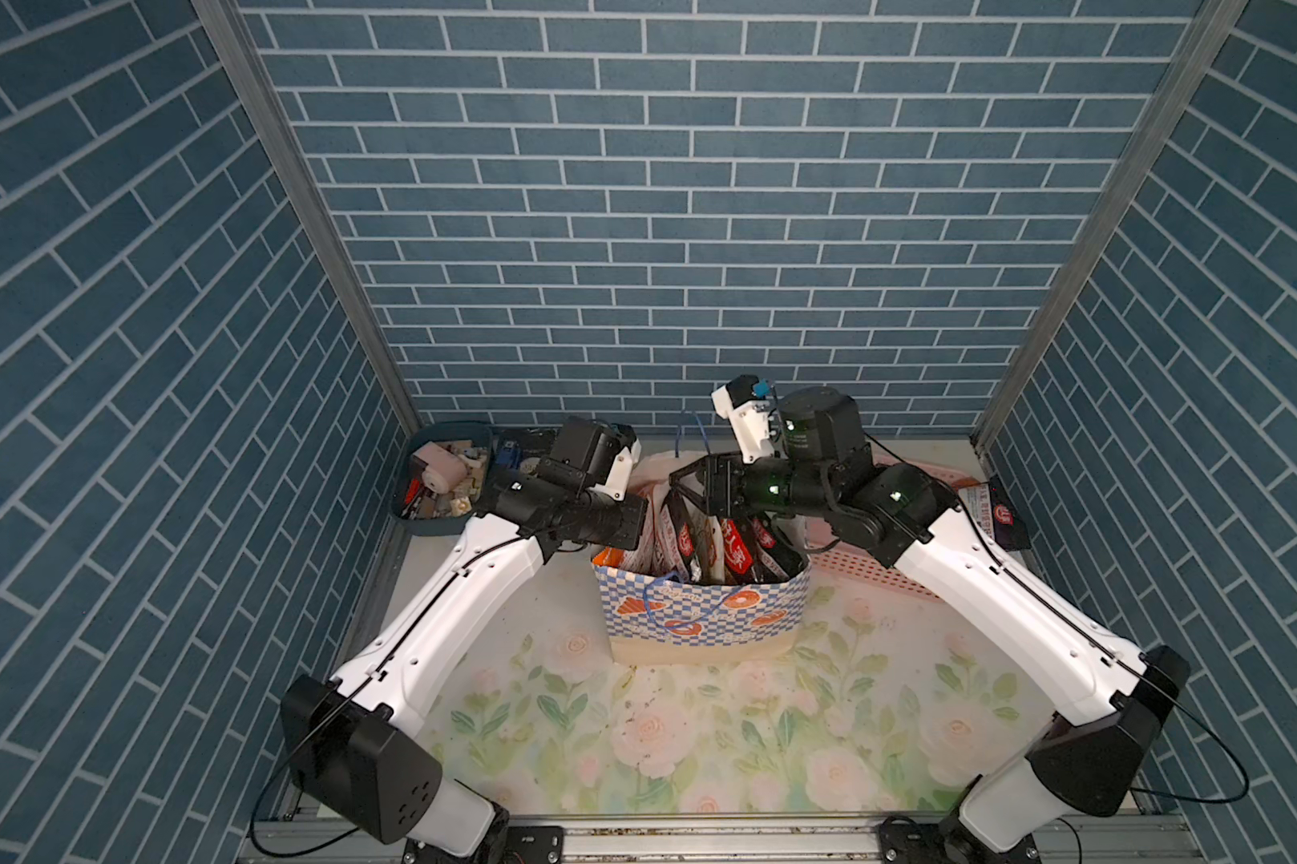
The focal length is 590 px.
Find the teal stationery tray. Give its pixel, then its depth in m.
(448, 465), 1.108 m
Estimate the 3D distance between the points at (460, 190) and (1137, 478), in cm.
108.3
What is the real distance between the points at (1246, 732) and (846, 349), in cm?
77.4
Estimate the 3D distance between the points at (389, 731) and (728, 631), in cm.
47.8
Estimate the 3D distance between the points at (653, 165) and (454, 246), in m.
0.350
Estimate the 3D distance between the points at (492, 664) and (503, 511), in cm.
49.0
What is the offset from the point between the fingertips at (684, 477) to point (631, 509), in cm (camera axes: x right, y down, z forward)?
-6.2, 3.8, -0.3
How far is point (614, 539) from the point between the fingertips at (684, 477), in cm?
11.1
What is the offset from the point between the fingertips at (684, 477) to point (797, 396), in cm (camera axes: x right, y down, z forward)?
10.6, -7.3, -14.2
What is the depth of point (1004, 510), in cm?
97.1
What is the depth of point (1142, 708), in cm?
41.2
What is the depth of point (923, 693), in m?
0.907
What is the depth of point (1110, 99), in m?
0.797
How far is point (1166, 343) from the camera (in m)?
0.809
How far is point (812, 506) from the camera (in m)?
0.570
